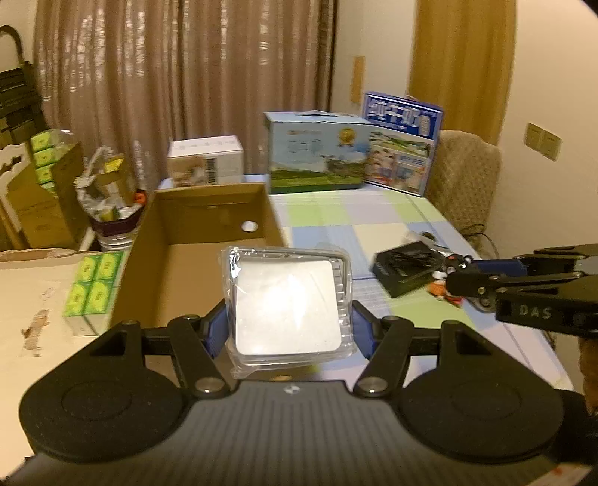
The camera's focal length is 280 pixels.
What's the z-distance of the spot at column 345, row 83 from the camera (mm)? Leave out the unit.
1224
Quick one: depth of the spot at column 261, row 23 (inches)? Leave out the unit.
46.9
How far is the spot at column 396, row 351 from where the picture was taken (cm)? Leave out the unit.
7.5
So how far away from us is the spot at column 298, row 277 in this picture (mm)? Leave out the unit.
151
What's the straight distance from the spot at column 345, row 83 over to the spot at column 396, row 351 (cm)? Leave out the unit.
142.2
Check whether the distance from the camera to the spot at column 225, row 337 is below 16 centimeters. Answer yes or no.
Yes
